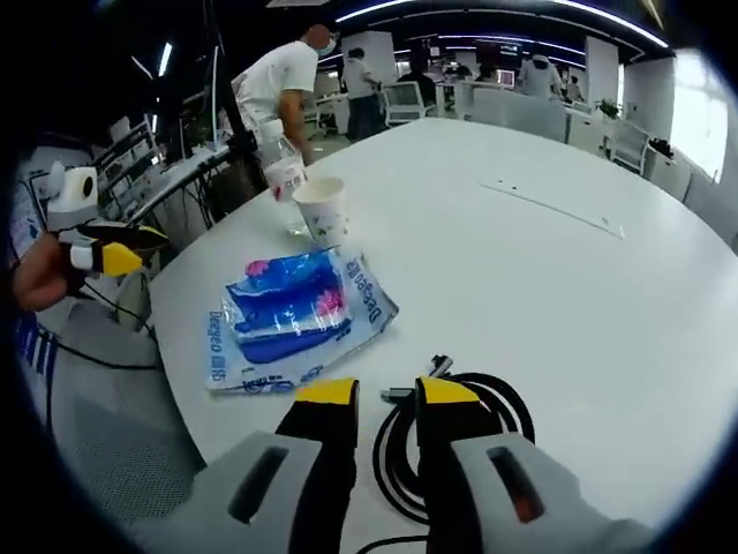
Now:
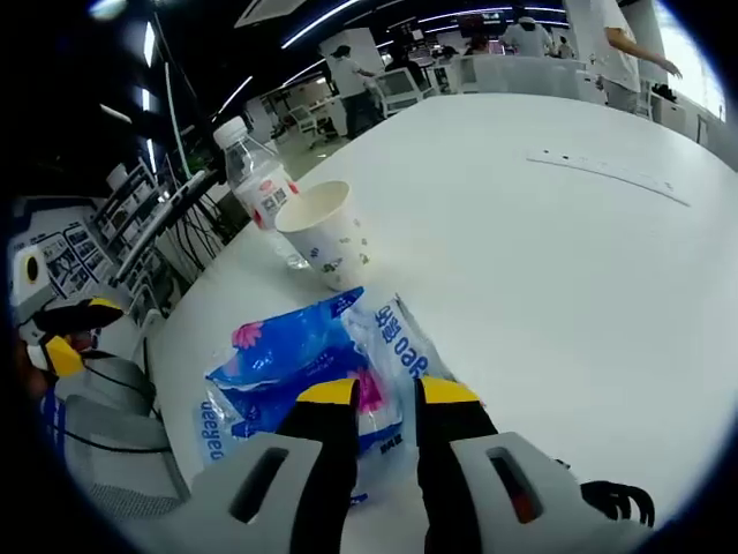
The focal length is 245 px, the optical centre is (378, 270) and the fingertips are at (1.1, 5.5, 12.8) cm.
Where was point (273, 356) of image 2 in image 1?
[277, 280]
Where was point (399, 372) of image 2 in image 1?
[355, 292]
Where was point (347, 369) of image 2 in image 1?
[325, 288]
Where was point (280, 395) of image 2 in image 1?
[278, 300]
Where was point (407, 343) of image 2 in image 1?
[362, 277]
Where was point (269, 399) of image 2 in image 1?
[269, 304]
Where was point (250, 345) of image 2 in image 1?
[258, 274]
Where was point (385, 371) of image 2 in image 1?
[347, 291]
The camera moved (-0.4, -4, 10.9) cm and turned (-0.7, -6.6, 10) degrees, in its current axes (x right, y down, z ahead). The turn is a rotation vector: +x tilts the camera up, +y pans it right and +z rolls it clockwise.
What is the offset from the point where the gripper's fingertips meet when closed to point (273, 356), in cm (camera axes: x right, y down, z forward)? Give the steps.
Same point in image 1: (277, 280)
Lens distortion: too large to triangulate
Depth ≈ 15.6 cm
Right of the camera ≈ -7.5 cm
Down from the camera ≈ 6.1 cm
Offset = (right, down, depth) - fingertips = (-7.5, 6.1, 15.6) - (1.1, 5.5, 12.8) = (-8.6, 0.6, 2.8) cm
If I closed now, would that point be between the fingertips? no
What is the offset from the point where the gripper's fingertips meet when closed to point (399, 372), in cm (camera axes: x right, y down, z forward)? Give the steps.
Same point in image 1: (355, 292)
Lens distortion: small
Corrected for the turn = (355, 292) rotated by (0.7, 6.6, -10) degrees = (387, 290)
Shift in y = 290 - 372 = -82 px
Pixels from centre = 290 - 270 = 20 px
Depth = (focal length × move down - pixels from centre × move ahead) / shift = (245 × (-4) - 20 × 10.9) / (-82) = (-980 - 218) / (-82) = -1198 / (-82) = 14.6 cm
Right of the camera ≈ 1.3 cm
Down from the camera ≈ 6.5 cm
Offset = (right, down, depth) - fingertips = (1.3, 6.5, 14.6) - (1.1, 5.5, 12.8) = (0.2, 1.0, 1.8) cm
If I closed now, would that point be between the fingertips? no
